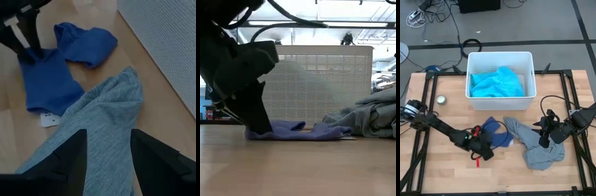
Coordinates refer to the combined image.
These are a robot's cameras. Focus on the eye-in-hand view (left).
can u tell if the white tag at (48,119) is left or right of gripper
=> left
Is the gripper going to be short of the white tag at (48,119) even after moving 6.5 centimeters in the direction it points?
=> yep
